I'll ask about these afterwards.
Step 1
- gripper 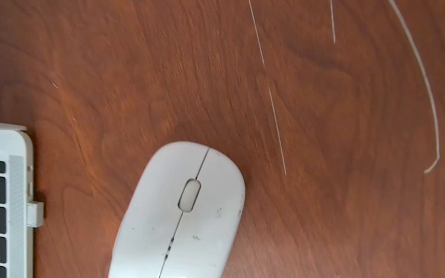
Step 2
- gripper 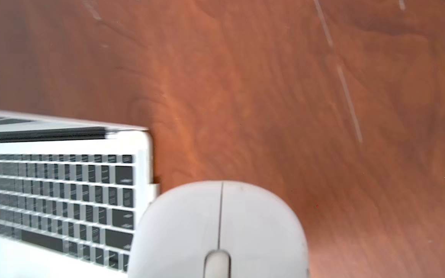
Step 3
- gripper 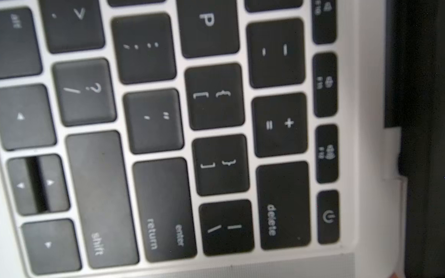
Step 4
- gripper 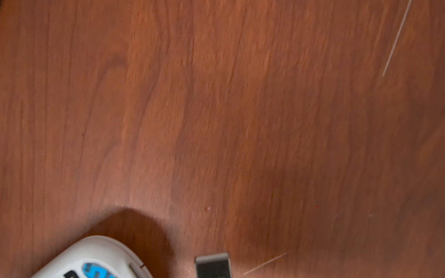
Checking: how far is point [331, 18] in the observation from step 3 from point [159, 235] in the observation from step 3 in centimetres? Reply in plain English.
About 8.1 cm.
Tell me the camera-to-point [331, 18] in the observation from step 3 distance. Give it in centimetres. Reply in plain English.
Estimated at 8.0 cm.
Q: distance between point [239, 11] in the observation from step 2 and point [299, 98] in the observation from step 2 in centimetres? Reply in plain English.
Somewhere around 7.8 cm.
